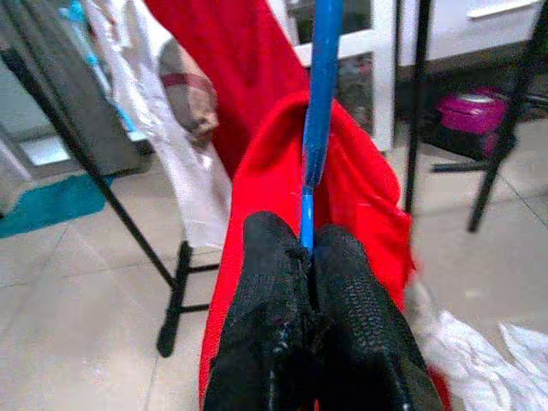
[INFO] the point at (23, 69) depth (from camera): 612 mm
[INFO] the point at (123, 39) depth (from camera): 453 mm
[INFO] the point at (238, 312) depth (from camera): 62 mm
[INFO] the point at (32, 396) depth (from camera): 858 mm
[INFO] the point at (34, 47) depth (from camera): 1109 mm
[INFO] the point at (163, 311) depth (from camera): 965 mm
